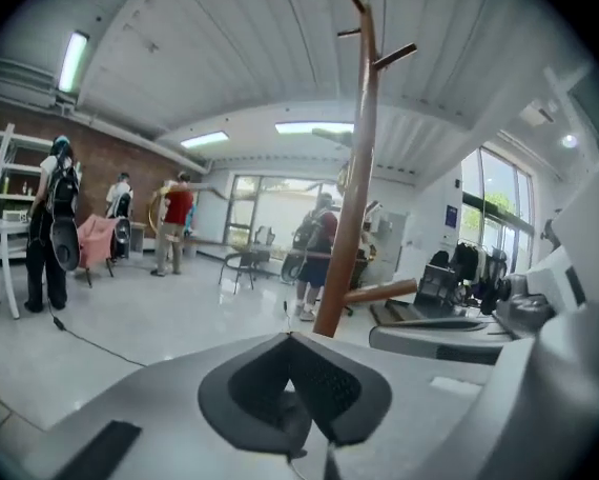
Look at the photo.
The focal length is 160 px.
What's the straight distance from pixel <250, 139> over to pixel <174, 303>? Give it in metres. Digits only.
3.37
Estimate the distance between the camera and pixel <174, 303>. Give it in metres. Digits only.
1.55
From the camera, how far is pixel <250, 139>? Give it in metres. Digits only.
3.06
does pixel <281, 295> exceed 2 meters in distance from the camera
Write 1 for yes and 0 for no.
1
